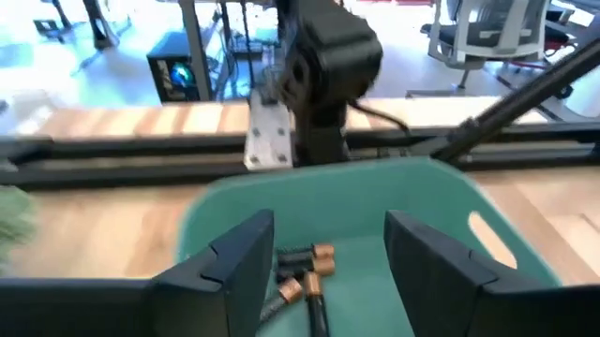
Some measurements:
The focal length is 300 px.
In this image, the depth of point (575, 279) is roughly 252 mm.
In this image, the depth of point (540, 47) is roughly 1583 mm.
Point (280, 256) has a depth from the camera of 249 mm.
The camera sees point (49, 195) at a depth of 315 mm.
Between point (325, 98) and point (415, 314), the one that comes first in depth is point (415, 314).
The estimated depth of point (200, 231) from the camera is 201 mm.
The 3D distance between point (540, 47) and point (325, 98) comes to 1905 mm.
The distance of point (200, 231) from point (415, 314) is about 155 mm.
